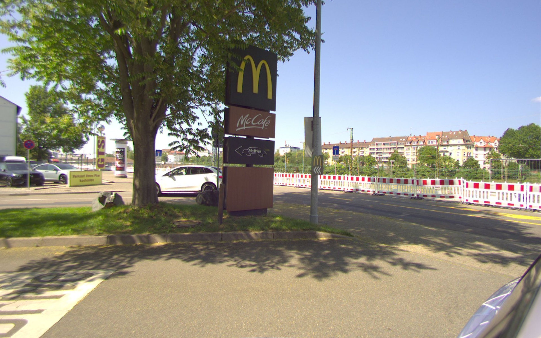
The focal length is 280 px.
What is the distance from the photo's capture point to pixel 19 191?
17602mm

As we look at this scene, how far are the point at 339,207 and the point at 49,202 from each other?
13206 mm

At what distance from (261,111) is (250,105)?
0.35m

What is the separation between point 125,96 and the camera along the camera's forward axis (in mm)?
6675

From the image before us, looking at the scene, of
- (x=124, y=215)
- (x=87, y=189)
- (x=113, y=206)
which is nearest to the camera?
(x=124, y=215)

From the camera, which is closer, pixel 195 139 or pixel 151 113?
pixel 151 113

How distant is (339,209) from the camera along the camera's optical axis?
10.2 meters

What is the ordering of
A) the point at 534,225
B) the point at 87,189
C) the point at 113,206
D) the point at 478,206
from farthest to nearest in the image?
the point at 87,189 → the point at 478,206 → the point at 534,225 → the point at 113,206

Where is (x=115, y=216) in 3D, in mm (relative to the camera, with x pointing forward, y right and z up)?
(6270, -3390, -1098)

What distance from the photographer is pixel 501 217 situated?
9614mm

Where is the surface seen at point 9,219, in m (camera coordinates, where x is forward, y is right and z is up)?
(5.80, -5.34, -1.07)

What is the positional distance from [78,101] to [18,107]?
63497mm

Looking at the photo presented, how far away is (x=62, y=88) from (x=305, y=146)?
7.89 metres

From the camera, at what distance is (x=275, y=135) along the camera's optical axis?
787 centimetres

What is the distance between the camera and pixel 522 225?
8.40 m

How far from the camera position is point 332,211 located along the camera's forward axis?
9980 millimetres

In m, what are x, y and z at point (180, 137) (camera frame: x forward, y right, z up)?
(7.95, -2.45, 0.78)

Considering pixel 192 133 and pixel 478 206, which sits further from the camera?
pixel 478 206

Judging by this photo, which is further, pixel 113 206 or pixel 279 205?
pixel 279 205

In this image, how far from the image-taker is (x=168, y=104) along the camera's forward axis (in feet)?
23.1

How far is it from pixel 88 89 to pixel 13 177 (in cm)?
1555

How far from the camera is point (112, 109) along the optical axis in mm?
8131

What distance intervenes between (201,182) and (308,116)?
932cm
